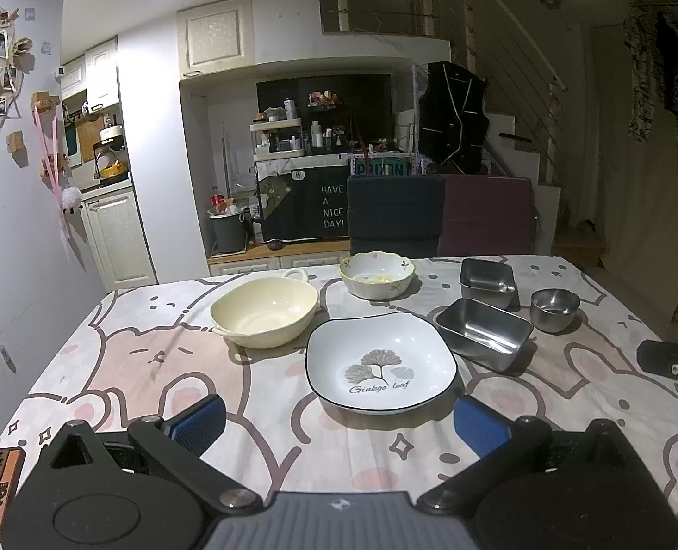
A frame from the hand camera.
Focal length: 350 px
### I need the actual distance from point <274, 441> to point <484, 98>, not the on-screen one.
2.35 m

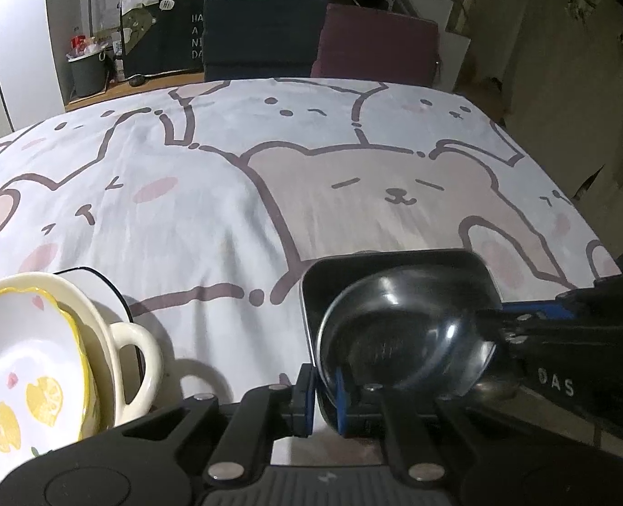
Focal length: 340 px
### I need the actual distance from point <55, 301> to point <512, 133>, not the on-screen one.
3.18 m

